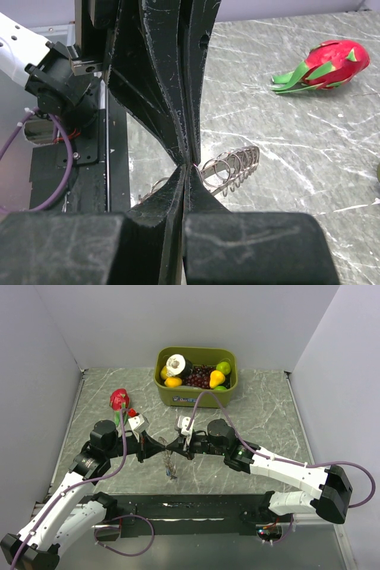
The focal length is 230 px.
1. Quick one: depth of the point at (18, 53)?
299 millimetres
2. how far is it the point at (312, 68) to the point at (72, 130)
478 millimetres
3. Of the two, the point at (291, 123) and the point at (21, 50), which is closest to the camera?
the point at (21, 50)
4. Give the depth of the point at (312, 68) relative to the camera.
460 millimetres
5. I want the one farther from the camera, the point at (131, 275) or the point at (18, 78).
the point at (18, 78)
